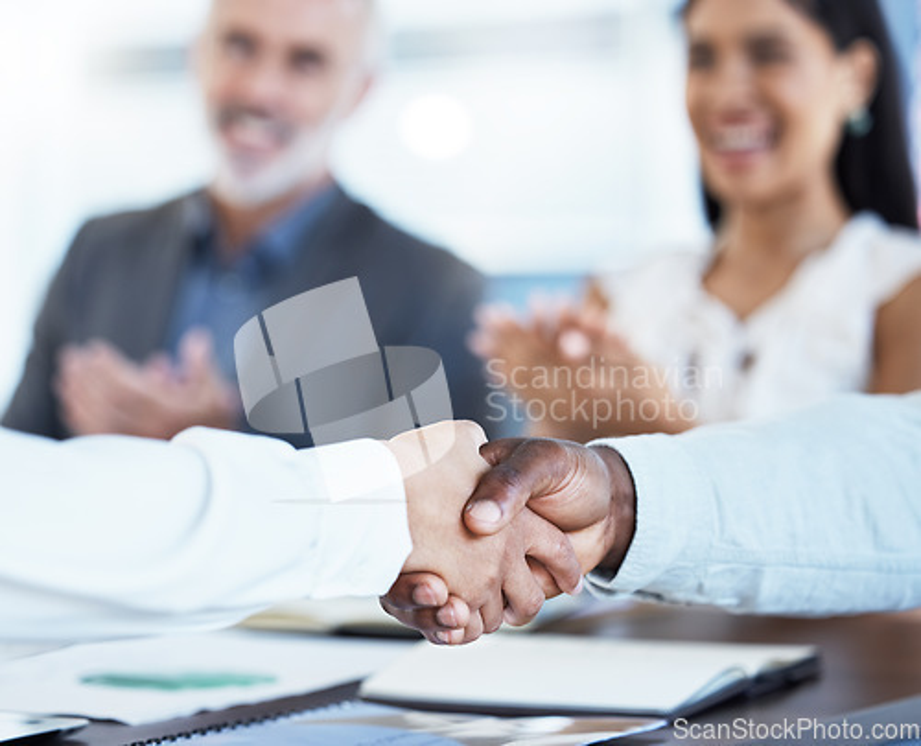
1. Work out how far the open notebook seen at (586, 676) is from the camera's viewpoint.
Around 1.182 meters
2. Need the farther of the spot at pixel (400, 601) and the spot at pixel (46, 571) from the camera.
The spot at pixel (400, 601)
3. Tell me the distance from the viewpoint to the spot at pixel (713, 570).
Around 1.147 meters
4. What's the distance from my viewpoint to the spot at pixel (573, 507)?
Around 1.085 meters
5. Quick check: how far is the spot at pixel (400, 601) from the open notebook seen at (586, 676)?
Around 0.168 meters
